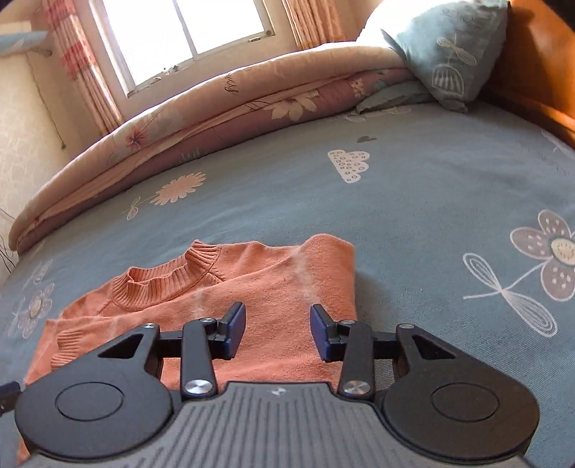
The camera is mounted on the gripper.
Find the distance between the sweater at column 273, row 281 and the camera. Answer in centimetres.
About 25 centimetres.
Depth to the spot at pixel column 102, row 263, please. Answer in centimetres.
Depth: 45 centimetres.
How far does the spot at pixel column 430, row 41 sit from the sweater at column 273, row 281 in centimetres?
Close to 72 centimetres.
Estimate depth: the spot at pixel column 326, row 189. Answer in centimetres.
38 centimetres from the camera.
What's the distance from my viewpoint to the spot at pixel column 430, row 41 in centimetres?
Its depth is about 45 centimetres.
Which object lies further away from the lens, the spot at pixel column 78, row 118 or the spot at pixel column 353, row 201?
The spot at pixel column 78, row 118 is further away.
